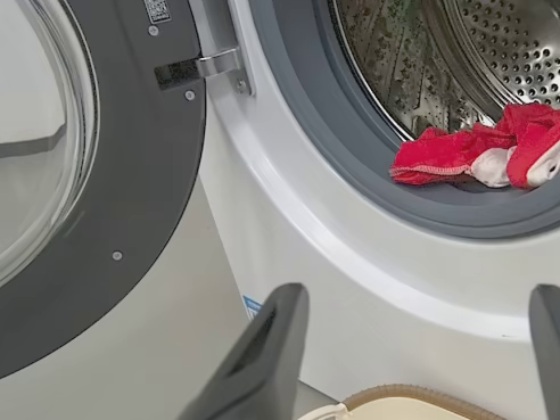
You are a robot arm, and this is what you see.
The image puts point (179,362) at a depth of 31in.
The distance from point (179,362) to point (490,413) is 19in.
Measured from the camera, point (490,413) is 17in away.
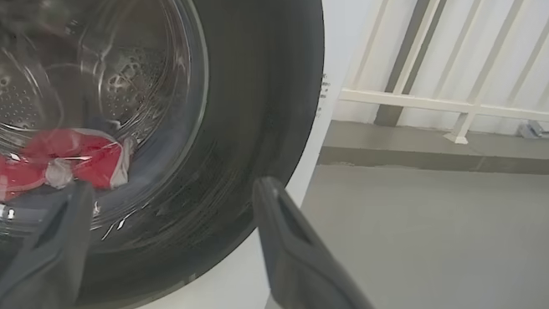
The image puts point (187,36) at a depth of 14in.
The distance from point (489,41) to point (460,217) is 29in.
Measured from the camera, point (489,41) is 66in away.
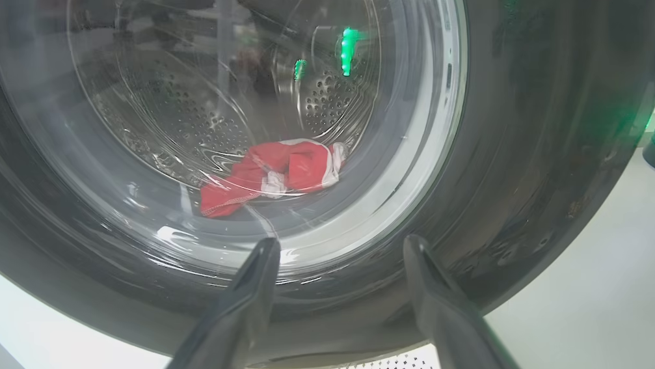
The image puts point (67,343) at a depth of 13in.
The distance from point (619,324) to point (524,349) is 9in.
Measured from the camera, point (579,364) is 19in away.
